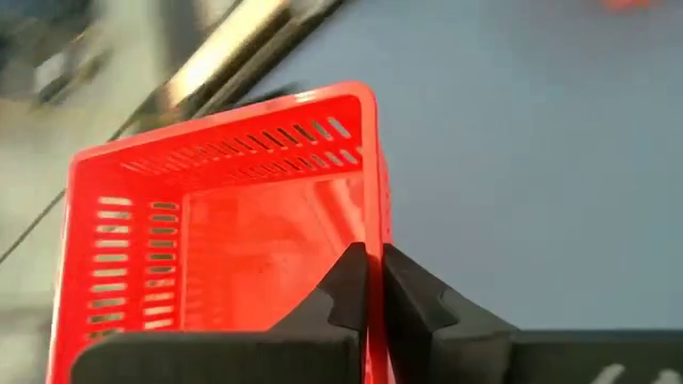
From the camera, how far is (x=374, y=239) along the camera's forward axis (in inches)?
3.72

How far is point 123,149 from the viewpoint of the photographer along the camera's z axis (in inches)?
6.05

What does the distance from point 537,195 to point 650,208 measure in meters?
0.074

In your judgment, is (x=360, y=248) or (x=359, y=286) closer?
(x=359, y=286)

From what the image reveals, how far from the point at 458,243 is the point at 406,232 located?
0.176 feet

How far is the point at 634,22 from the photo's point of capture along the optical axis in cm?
27.6

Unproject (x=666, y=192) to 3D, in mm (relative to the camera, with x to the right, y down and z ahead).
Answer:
(232, -2, 247)

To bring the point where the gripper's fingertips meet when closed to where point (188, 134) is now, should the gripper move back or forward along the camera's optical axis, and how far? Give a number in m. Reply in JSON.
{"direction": "forward", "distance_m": 0.030}

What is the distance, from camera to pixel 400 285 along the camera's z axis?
75 millimetres

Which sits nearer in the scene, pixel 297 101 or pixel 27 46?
pixel 297 101

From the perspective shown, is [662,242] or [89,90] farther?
[89,90]

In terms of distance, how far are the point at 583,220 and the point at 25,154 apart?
15.348 feet

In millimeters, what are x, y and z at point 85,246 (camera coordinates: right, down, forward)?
(-122, 25, 162)

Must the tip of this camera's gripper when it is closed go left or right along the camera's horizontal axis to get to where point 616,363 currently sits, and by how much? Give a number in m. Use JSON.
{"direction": "right", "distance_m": 0.018}

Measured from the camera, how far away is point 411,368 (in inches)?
2.84

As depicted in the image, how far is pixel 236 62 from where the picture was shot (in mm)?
546

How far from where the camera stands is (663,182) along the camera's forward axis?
9.79 inches

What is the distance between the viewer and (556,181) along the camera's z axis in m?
0.286

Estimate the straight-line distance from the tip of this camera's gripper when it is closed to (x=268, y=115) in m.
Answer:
0.063

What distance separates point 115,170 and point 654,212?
35.0 centimetres

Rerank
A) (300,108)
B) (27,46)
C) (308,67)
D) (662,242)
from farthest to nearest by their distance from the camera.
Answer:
(27,46) → (308,67) → (662,242) → (300,108)

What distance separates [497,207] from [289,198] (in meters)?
0.211

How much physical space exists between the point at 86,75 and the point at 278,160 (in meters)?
3.767

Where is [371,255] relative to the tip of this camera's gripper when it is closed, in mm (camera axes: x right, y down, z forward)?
(-3, -3, -17)

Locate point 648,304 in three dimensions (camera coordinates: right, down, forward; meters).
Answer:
(0.214, 0.077, 0.241)

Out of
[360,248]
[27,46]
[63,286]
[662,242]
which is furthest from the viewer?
[27,46]

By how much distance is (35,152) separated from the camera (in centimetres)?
331.1
